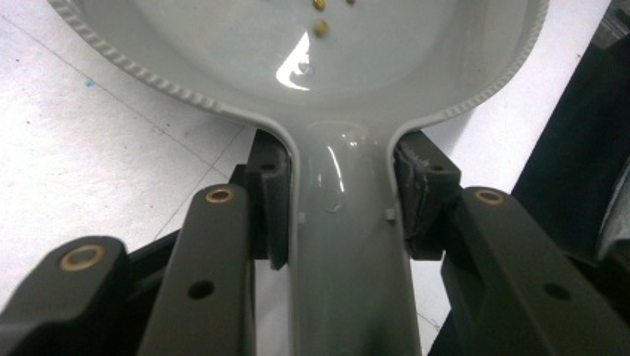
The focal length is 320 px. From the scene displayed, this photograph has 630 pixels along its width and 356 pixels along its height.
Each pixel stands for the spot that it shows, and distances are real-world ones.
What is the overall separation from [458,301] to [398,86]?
0.252 feet

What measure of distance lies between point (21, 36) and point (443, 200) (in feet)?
0.473

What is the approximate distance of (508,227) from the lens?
0.067m

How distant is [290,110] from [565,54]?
14.6 centimetres

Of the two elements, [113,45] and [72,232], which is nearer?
[113,45]

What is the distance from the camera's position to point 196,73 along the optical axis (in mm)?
102

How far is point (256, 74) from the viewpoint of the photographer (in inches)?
4.41

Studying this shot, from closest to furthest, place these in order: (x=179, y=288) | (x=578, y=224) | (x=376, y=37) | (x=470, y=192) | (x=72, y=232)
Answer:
(x=179, y=288), (x=470, y=192), (x=72, y=232), (x=376, y=37), (x=578, y=224)

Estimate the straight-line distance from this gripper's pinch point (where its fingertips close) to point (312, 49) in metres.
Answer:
0.044

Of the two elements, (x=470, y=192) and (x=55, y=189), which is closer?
(x=470, y=192)

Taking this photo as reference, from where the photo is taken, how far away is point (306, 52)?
0.387 feet

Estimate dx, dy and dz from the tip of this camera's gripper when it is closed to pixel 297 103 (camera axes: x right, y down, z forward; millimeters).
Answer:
(-11, -21, 4)

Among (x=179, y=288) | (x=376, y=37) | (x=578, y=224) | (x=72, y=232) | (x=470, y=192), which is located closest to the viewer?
(x=179, y=288)

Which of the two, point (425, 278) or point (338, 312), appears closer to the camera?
point (338, 312)

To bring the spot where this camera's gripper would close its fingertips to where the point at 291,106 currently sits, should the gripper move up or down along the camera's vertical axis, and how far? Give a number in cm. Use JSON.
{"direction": "up", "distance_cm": 2.0}

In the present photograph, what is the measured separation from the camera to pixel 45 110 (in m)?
0.107

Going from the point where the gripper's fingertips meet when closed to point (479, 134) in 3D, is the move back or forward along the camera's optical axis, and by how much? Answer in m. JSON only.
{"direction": "forward", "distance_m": 0.033}

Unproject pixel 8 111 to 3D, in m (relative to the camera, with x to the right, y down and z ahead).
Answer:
(-0.100, -0.022, 0.104)

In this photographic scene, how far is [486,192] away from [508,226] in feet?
0.044

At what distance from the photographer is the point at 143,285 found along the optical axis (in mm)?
64

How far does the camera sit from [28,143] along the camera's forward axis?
0.341ft

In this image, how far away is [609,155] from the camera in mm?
226

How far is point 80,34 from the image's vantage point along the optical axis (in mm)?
77

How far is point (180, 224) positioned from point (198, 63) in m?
0.055

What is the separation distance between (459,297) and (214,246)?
0.188 feet

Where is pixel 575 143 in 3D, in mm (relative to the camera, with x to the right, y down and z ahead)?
(182, -25, 223)

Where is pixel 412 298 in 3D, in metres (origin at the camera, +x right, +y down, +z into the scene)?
(0.025, 0.031, 0.082)
